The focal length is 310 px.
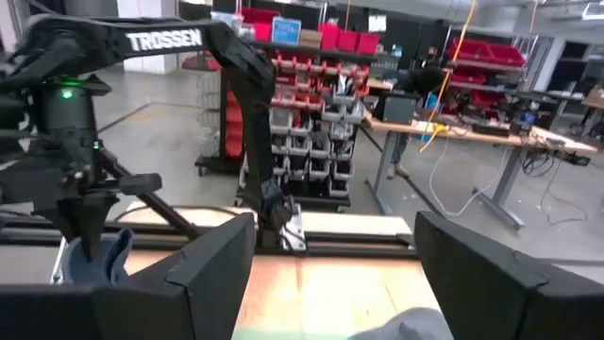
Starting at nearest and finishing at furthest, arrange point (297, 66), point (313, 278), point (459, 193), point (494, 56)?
1. point (313, 278)
2. point (297, 66)
3. point (459, 193)
4. point (494, 56)

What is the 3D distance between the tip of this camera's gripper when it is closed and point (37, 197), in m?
0.338

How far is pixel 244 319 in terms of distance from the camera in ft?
1.700

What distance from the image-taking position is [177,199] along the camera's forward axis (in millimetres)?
2394

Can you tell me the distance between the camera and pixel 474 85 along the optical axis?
4.839m

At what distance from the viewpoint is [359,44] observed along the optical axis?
2121 mm

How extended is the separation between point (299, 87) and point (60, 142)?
2015mm

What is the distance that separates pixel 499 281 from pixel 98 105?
5.211 meters

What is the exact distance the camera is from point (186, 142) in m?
3.513

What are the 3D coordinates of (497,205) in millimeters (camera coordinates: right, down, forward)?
(1898, 319, 2949)

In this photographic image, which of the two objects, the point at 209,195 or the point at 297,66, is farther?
the point at 209,195

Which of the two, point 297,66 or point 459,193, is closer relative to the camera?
point 297,66

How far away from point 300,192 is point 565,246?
225.2 centimetres

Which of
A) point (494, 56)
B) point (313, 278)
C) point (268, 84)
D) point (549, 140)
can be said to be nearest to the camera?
point (268, 84)

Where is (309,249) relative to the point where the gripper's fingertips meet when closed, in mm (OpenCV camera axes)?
(3, 155, 576)

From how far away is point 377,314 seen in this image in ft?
1.835

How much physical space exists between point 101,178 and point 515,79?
603.9 centimetres

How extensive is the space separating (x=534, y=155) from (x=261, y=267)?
2.908 meters

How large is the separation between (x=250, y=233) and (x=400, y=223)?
31.99 inches

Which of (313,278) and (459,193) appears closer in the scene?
(313,278)

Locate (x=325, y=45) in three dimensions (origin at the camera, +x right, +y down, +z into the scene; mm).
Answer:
(155, -881, 2117)

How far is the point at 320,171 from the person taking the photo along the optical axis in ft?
8.042

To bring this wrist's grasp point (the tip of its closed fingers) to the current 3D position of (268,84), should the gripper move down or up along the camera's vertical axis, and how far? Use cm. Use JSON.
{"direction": "up", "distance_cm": 15.8}

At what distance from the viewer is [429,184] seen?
332.0cm

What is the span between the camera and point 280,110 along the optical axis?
2300mm

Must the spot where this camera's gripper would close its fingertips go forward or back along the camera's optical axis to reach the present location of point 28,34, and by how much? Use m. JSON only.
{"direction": "forward", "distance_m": 0.179}

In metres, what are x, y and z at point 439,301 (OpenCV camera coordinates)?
(0.040, 0.038, 0.090)
